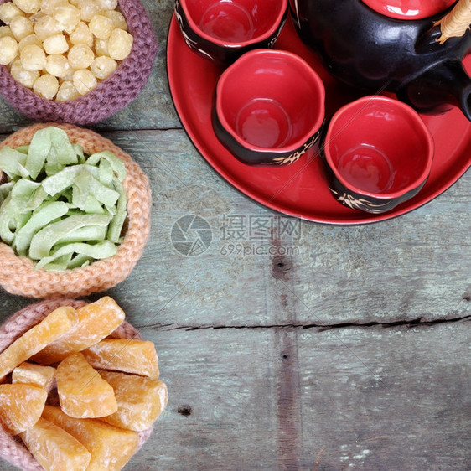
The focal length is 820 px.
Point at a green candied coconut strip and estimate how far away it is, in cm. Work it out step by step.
Position in the image: (81, 251)
Endpoints: (36, 264), (116, 246)
Size in pixels = sqrt((116 - 36)^2 + (264 - 246)^2) = 82 px
Actual size: about 4.6 cm
Distance from the camera = focal length * actual size / size in pixels = 820 * 4.6 / 82 = 46.0 cm
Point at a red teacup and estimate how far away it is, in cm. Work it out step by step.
Position in the image: (377, 153)
Endpoints: (370, 212), (384, 96)
Size in pixels = sqrt((384 - 370)^2 + (212 - 96)^2) = 117 px
Actual size: about 6.6 cm
Distance from the camera = focal length * actual size / size in pixels = 820 * 6.6 / 117 = 46.3 cm
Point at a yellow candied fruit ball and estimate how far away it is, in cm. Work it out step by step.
Position in the image: (119, 44)
Endpoints: (117, 59), (121, 29)
Size in pixels = sqrt((121 - 117)^2 + (59 - 29)^2) = 30 px
Actual size: about 1.8 cm
Distance from the camera = focal length * actual size / size in pixels = 820 * 1.8 / 30 = 49.2 cm
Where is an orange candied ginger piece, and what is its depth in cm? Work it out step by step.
Position in the image: (85, 330)
Endpoints: (40, 363), (118, 306)
Size in pixels = sqrt((118 - 40)^2 + (363 - 306)^2) = 97 px
Actual size: about 5.3 cm
Distance from the camera = focal length * actual size / size in pixels = 820 * 5.3 / 97 = 44.8 cm
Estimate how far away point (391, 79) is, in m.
0.43
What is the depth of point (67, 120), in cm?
48.6
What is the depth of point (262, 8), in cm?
47.1
